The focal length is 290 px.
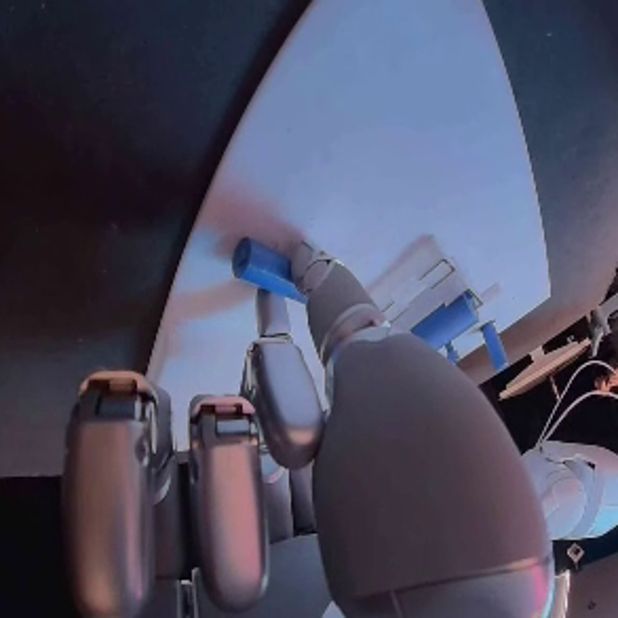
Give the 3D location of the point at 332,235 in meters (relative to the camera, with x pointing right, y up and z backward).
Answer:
(0.010, 0.027, -0.129)

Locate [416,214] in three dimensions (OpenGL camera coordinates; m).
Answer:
(0.053, 0.039, -0.134)

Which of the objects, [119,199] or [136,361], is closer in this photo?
[119,199]

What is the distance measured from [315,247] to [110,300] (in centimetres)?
9.7

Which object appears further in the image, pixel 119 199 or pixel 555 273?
pixel 555 273

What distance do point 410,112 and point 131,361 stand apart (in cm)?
16.9

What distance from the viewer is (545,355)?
1255 millimetres

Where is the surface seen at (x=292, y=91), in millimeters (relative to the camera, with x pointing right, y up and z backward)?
(-6, 55, -81)

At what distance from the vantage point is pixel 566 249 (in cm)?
21.3

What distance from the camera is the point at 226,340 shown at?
0.162m

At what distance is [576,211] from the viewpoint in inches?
6.56

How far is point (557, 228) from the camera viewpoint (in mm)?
180

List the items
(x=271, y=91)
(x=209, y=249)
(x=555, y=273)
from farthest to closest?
(x=555, y=273), (x=209, y=249), (x=271, y=91)

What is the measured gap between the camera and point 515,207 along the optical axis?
0.488 ft

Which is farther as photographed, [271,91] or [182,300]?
[182,300]

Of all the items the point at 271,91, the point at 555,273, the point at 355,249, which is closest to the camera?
the point at 271,91

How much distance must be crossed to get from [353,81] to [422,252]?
9.2cm

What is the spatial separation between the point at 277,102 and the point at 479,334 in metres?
0.300

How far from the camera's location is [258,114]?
0.275 ft

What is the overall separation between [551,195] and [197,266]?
0.219 meters

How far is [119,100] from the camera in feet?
0.222

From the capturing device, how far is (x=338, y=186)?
0.111 meters

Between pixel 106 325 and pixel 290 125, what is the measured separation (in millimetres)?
113
